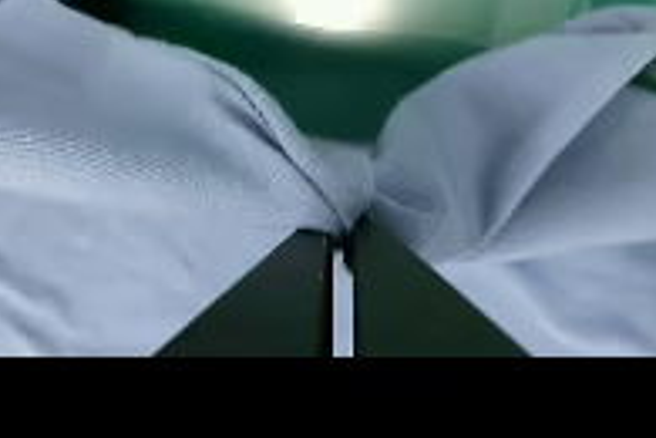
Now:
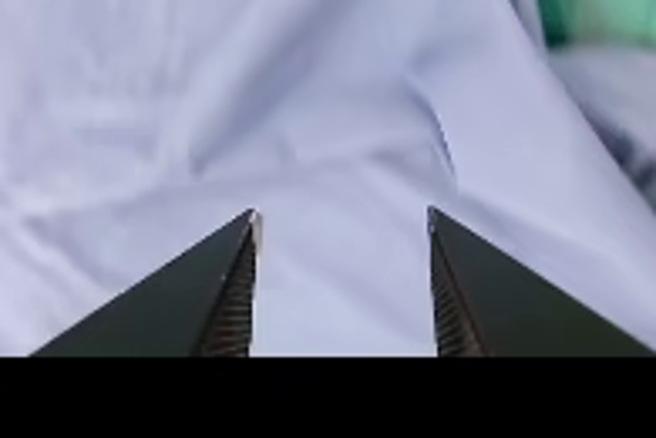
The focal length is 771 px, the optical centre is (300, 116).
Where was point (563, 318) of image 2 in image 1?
on the gripper
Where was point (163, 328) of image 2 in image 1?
on the gripper
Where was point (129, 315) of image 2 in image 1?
on the gripper
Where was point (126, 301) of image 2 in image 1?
on the gripper
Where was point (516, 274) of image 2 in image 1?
on the gripper
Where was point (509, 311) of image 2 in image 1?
on the gripper
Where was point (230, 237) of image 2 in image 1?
on the gripper
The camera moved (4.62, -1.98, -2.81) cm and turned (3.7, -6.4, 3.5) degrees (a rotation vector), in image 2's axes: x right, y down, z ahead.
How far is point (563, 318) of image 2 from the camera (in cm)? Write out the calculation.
Match in image 1: it moves with the camera, so can't triangulate
Depth ~ 11.7 cm
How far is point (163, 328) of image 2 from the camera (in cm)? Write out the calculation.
Match in image 1: it moves with the camera, so can't triangulate
Depth ~ 11.2 cm
